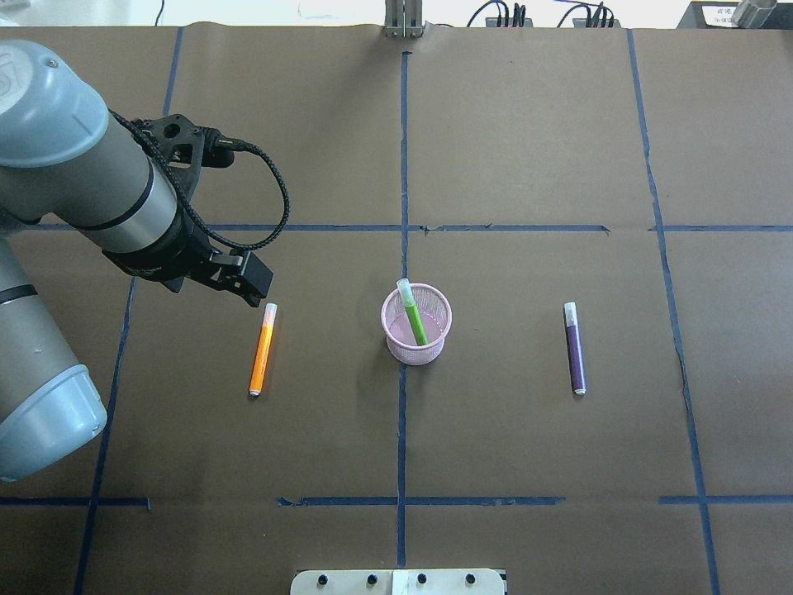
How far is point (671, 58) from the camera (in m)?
1.020
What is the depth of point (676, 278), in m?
0.868
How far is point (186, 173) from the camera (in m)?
0.479
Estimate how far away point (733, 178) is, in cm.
93.7
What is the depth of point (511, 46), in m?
1.026
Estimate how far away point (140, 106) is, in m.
0.974
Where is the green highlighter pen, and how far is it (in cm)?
(404, 287), 75.2 cm
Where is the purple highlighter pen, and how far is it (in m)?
(576, 354), 0.818 m
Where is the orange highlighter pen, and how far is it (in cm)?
(269, 315), 84.1 cm
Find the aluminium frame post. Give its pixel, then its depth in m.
(403, 18), 0.992 m
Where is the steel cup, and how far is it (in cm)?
(749, 14), 107.2 cm
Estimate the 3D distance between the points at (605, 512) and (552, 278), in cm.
33.1
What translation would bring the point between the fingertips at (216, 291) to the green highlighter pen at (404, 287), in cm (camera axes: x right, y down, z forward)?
20.0, -0.6, 12.7
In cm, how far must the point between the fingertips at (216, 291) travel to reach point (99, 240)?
19.7
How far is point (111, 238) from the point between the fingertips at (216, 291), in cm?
20.1
